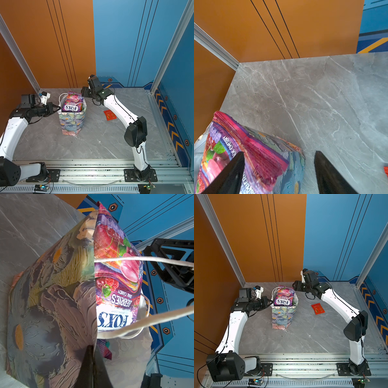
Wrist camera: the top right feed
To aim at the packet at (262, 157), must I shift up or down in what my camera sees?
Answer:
Down
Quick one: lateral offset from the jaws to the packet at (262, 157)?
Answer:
1.7 centimeters to the left
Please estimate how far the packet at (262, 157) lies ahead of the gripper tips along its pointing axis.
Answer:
About 1.5 centimeters
